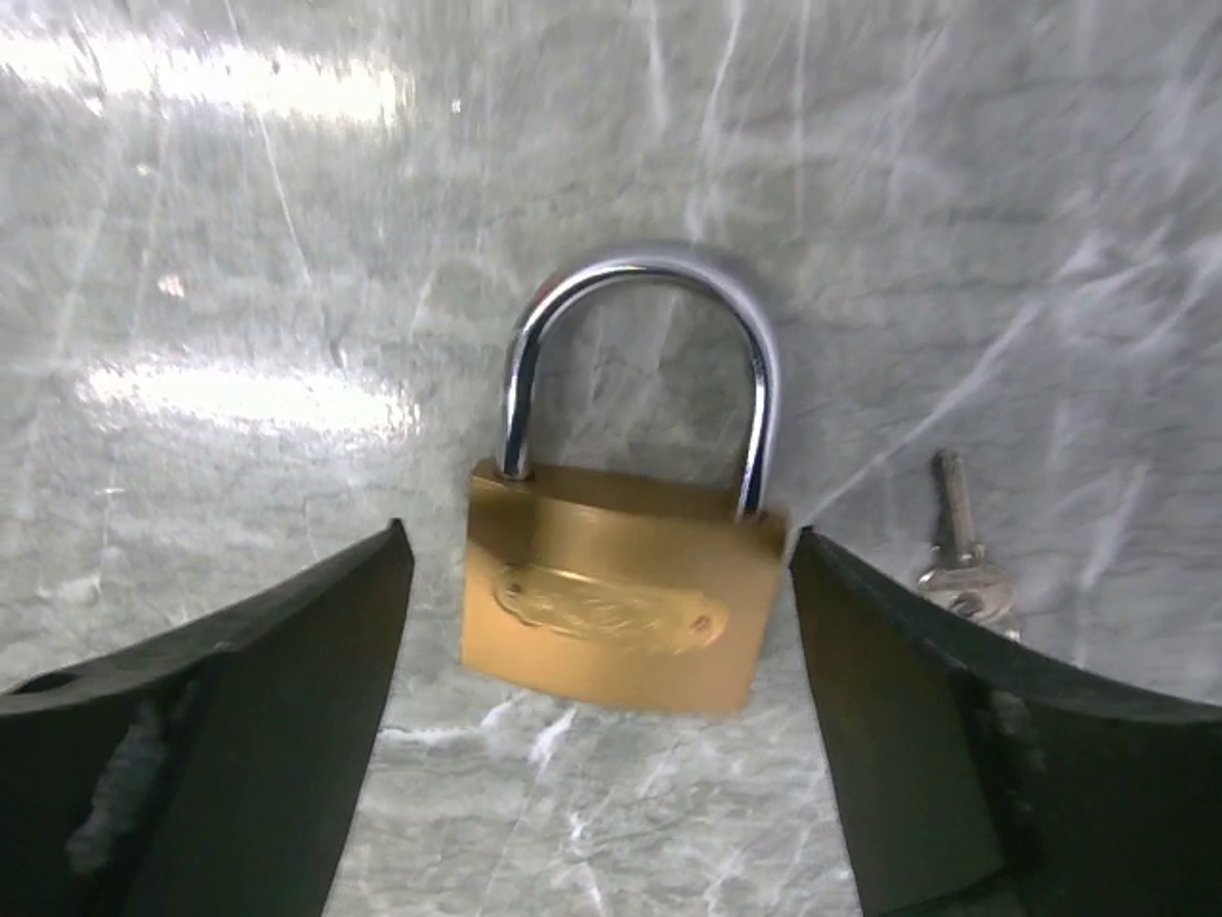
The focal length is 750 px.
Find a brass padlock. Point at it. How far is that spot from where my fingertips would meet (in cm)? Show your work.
Where the fingertips would meet: pixel (598, 548), depth ≈ 14.9 cm
Brass padlock: pixel (621, 591), depth ≈ 15.8 cm
Ahead = object depth − fingertip depth = 15.8 − 14.9 = 0.9 cm
Right of the fingertips ≈ 0.5 cm
Down from the fingertips ≈ 1.0 cm
Straight-line distance = √(ahead² + right² + down²) = √(0.9² + 0.5² + 1.0²) = 1.4 cm
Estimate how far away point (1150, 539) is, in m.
0.168
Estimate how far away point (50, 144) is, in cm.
14.0
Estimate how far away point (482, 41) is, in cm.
13.1
